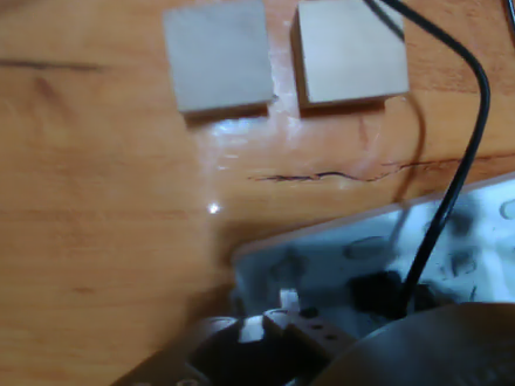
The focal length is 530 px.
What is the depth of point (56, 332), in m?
0.32
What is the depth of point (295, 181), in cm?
31.3
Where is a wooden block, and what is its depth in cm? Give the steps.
Pixel: (217, 33)
Edge pixels: (212, 3), (227, 108)
Apparent size = √((227 - 212)² + (108 - 3)²) = 106 px
Real size ≈ 5.0 cm
Depth = focal length · real size / apparent size = 530 · 5.0 / 106 = 25.0 cm
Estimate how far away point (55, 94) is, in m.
0.30
